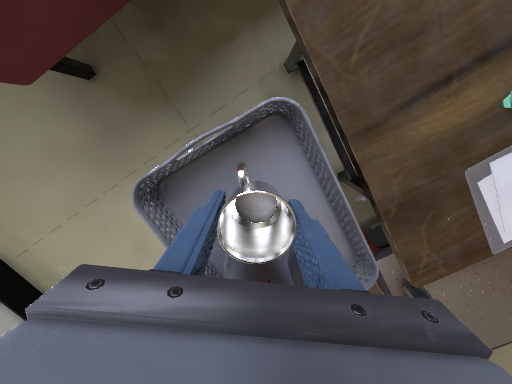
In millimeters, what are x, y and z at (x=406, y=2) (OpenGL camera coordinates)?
(179, 226, -256)

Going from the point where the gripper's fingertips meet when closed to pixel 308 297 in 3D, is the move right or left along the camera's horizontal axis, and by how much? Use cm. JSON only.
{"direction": "right", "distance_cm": 1.7}

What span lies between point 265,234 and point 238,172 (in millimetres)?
75

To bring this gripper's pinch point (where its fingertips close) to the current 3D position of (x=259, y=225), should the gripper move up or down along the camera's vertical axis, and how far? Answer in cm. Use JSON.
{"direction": "down", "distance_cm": 2.0}

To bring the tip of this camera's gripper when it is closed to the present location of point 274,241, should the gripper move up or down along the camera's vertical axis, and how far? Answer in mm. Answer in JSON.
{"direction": "down", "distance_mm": 29}

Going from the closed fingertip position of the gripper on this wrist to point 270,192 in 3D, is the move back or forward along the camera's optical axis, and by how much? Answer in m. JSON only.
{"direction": "back", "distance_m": 0.055}

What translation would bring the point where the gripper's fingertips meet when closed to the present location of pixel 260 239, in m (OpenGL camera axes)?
(0.004, -0.030, 0.010)

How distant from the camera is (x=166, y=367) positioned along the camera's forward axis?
0.046 metres

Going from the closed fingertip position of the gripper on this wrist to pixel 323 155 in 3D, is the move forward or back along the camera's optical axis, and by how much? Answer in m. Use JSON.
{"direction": "forward", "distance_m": 0.068}

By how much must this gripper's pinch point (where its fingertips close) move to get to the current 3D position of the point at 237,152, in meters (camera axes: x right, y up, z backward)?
(-0.028, 0.074, -0.118)

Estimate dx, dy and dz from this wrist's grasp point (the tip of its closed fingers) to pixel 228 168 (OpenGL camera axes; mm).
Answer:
(-43, 50, -125)

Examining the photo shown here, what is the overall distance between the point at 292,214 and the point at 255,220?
6.8 centimetres

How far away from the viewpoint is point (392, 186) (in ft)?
1.070

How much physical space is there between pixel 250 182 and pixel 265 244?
56mm

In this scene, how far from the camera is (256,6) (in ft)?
2.016

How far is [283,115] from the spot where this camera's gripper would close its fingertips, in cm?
16.3

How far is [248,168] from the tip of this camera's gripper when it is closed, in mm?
135

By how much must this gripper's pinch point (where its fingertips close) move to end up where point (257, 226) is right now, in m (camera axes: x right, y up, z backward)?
(0.001, -0.021, -0.009)

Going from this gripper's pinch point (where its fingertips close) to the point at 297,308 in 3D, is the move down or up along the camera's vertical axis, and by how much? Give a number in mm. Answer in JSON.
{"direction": "down", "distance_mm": 22}

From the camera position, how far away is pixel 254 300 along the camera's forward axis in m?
0.068
